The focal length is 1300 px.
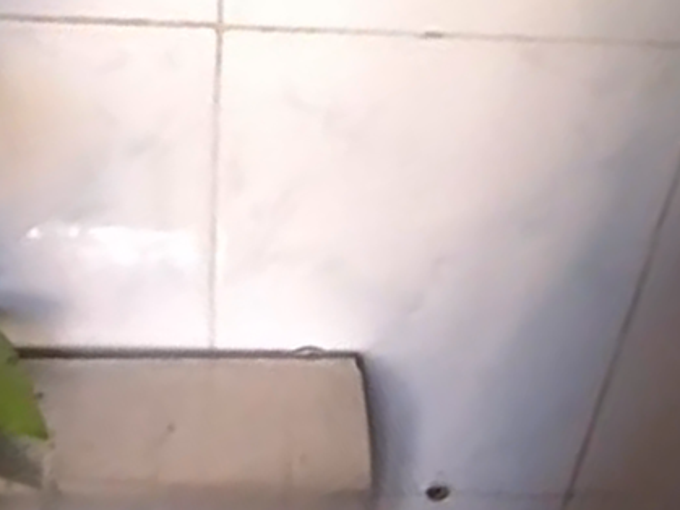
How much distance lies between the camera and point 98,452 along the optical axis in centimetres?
58.1

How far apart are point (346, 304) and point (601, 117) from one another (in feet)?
0.49

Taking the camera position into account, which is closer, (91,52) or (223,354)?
(91,52)

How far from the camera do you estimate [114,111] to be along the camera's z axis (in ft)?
1.71

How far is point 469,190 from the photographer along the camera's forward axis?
22.18 inches

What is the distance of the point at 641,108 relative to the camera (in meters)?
0.54

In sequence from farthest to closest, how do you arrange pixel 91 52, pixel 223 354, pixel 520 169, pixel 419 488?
pixel 419 488
pixel 223 354
pixel 520 169
pixel 91 52

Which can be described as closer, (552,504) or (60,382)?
(60,382)

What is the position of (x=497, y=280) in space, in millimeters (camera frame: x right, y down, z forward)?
(73, 12, 599)

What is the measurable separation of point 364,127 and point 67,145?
122 mm

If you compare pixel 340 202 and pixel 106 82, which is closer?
pixel 106 82

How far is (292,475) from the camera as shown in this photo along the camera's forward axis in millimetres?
580

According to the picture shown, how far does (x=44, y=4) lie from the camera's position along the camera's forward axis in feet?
1.60

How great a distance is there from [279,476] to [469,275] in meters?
0.12

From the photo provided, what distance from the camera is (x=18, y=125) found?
0.52 m

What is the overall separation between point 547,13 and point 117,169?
0.19 m

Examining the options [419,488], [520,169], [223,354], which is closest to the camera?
[520,169]

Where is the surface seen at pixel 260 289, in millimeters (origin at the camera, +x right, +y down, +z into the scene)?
(-37, 16, 599)

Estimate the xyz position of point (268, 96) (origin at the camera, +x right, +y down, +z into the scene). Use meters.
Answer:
(-0.029, -0.064, 0.524)

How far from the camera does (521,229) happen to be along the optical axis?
58.0 cm

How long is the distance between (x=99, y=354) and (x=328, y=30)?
20.7cm

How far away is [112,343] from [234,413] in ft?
0.22

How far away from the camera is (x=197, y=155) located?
1.772 ft
